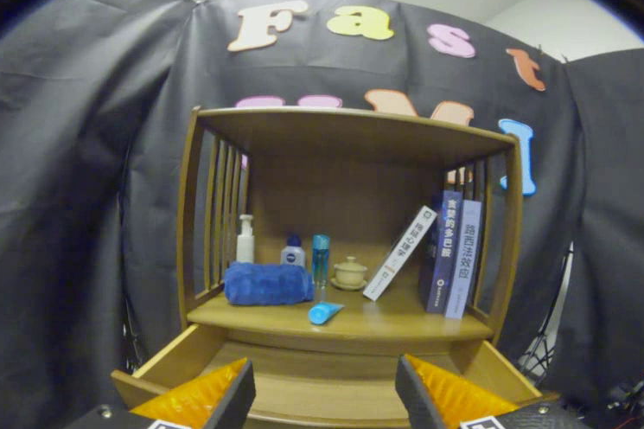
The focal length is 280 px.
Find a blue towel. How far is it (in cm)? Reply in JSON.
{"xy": [262, 284], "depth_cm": 51.6}
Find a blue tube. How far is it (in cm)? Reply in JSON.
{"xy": [323, 310], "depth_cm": 44.6}
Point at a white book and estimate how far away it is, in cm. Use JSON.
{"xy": [411, 237], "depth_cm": 57.2}
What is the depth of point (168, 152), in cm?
69.3
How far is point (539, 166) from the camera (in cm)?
78.4
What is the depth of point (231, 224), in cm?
65.0
